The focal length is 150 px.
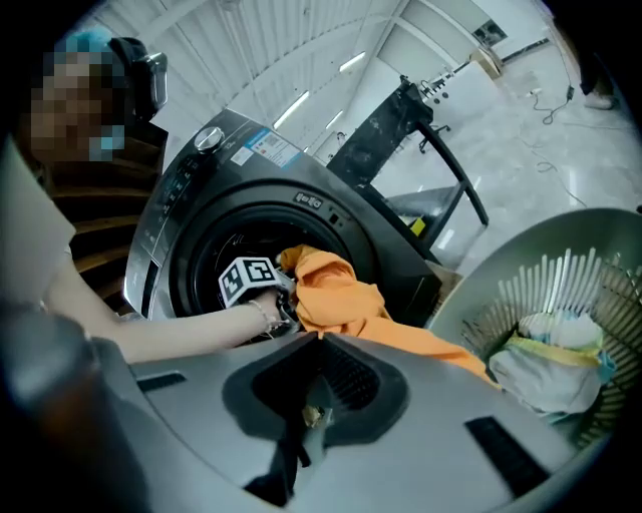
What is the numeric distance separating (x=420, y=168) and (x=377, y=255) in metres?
2.26

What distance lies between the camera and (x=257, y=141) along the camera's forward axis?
0.839 ft

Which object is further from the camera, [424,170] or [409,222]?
[424,170]

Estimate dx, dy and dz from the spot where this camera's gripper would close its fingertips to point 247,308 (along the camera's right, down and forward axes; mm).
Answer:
(-118, 31, 119)

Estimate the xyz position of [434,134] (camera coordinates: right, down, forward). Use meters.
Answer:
(0.474, -0.523, 0.448)

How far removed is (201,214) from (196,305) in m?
0.20

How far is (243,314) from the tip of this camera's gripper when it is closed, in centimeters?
16.3

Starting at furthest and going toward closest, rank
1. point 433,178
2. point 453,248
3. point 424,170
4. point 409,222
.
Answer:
1. point 424,170
2. point 433,178
3. point 453,248
4. point 409,222

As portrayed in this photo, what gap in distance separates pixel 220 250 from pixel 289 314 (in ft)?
0.69

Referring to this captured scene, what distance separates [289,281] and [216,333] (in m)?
0.16

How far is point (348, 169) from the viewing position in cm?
44.5

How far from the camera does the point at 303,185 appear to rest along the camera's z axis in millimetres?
288

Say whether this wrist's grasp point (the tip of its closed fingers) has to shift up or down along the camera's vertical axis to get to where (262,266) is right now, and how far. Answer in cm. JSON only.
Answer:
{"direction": "up", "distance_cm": 3.7}

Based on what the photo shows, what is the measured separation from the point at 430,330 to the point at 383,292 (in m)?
0.21

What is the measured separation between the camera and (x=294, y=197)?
293 mm

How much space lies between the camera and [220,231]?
0.27 m

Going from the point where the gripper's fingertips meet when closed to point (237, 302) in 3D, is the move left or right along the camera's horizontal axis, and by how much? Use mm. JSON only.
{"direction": "left", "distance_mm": 140}

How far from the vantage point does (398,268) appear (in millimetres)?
370

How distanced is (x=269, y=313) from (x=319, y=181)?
0.894 ft

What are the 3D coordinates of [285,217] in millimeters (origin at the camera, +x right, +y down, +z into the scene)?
(-78, -81, 299)

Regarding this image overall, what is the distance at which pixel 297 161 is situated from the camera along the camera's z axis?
27.9 centimetres

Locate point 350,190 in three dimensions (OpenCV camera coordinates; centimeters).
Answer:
(6.0, -14.8, 31.7)

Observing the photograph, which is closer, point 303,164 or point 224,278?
point 224,278

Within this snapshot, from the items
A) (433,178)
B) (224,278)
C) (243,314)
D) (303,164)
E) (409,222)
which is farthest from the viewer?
(433,178)

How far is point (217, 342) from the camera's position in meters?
0.16

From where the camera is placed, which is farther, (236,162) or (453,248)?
(453,248)

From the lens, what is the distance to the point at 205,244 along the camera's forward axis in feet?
0.88
